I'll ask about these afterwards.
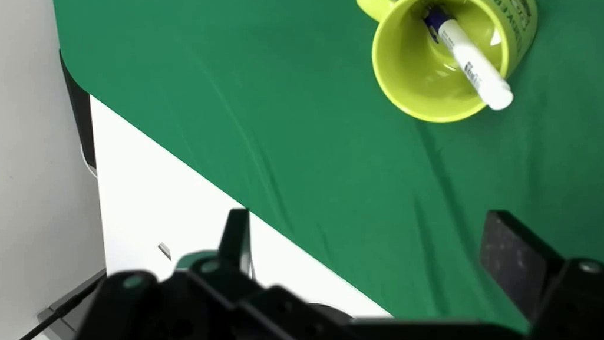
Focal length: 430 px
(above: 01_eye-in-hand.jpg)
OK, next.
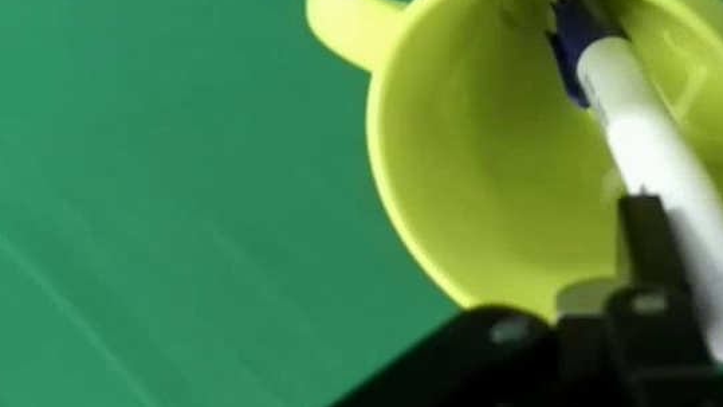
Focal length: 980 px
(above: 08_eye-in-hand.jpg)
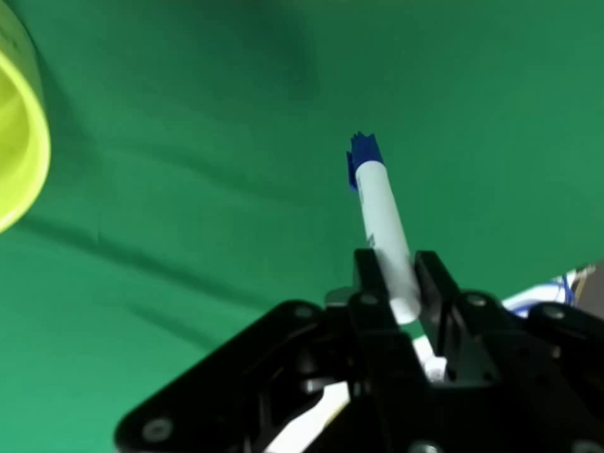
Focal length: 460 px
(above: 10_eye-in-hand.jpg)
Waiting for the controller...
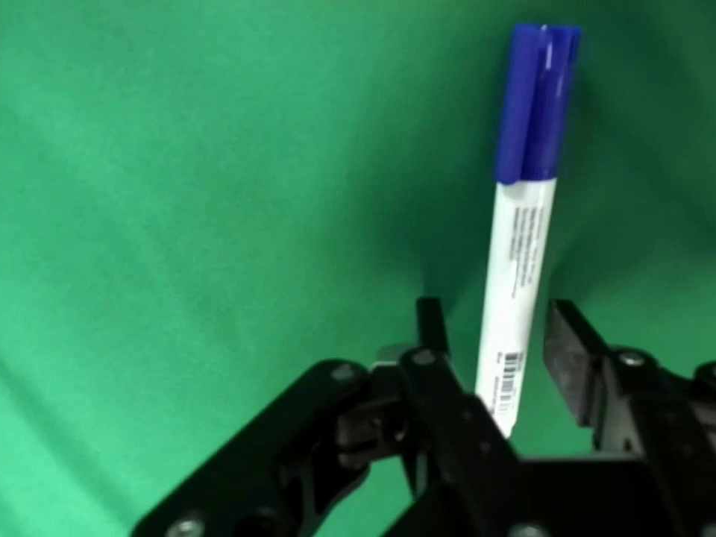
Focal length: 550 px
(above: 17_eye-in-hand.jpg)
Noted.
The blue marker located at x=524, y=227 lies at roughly 148 millimetres from the camera.
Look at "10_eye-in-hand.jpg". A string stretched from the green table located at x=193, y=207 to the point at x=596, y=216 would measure 521 millimetres.
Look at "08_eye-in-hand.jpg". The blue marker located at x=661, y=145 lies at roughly 177 millimetres from the camera.
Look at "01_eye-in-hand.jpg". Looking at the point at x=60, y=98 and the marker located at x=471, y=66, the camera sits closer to the marker located at x=471, y=66.
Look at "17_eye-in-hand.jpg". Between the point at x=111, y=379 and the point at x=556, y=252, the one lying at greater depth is the point at x=111, y=379.
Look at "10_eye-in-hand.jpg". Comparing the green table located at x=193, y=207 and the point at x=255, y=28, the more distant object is the green table located at x=193, y=207.
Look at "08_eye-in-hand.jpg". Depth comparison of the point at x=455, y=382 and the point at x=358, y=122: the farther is the point at x=358, y=122.
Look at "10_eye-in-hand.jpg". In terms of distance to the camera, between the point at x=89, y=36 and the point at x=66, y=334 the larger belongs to the point at x=66, y=334.
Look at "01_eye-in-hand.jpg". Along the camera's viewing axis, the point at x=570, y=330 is 86 millimetres out.
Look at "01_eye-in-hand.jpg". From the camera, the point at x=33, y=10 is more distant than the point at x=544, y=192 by 910 millimetres.
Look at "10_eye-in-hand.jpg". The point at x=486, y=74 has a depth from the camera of 369 millimetres.
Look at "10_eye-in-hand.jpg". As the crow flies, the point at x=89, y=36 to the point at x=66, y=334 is 193 millimetres.
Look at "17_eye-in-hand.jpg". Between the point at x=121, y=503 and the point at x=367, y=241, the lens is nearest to the point at x=367, y=241.
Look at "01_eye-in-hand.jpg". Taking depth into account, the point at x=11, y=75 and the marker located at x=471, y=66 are 1445 millimetres apart.
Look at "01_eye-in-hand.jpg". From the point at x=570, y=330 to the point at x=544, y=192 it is 323 millimetres.
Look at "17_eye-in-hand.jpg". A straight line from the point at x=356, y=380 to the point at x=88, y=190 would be 102 millimetres long.
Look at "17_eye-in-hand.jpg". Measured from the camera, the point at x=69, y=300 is 184 millimetres away.
